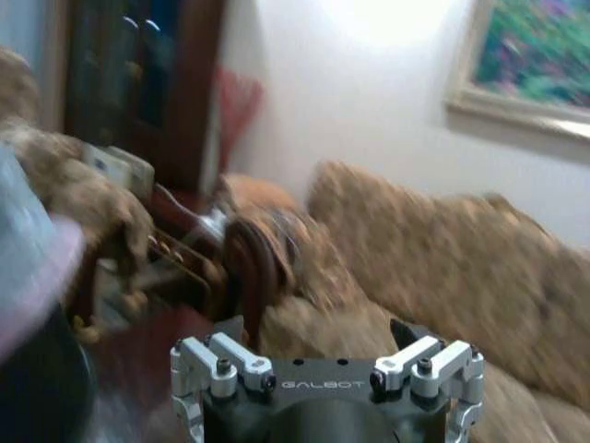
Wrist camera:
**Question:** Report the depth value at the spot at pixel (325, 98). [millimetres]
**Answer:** Somewhere near 2128 millimetres.

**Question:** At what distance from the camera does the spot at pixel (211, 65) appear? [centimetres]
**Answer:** Roughly 246 centimetres from the viewpoint.

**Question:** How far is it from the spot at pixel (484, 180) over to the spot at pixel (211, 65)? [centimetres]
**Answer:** About 208 centimetres, straight-line.

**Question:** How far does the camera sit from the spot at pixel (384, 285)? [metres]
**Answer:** It's roughly 1.63 metres from the lens.

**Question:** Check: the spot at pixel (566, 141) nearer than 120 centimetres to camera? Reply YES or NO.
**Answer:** NO.

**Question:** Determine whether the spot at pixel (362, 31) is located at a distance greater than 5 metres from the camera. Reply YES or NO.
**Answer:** NO.

